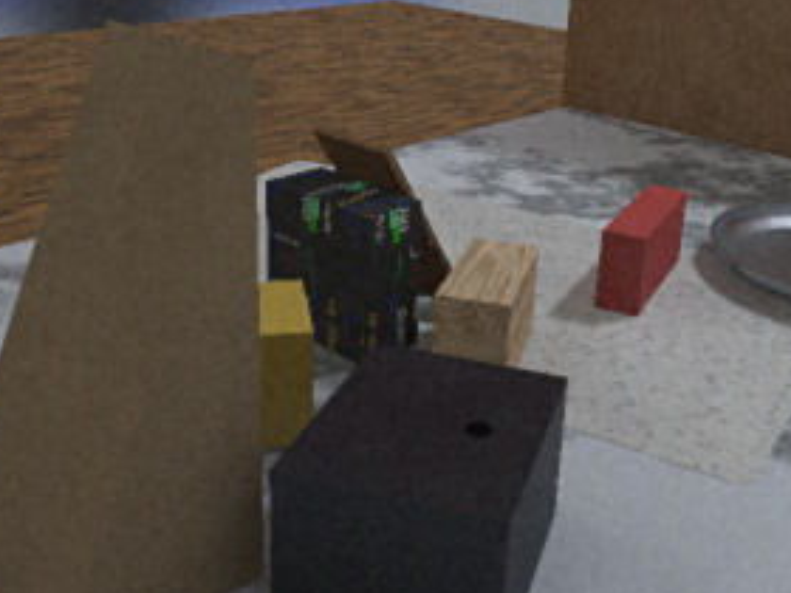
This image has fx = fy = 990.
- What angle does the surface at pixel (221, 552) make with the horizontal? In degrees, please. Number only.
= 90
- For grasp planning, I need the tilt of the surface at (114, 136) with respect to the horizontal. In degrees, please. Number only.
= 67
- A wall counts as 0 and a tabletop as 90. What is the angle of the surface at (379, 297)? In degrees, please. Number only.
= 0
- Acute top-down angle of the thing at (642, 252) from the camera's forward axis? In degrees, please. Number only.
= 28
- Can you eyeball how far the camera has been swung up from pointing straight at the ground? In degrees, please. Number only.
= 65
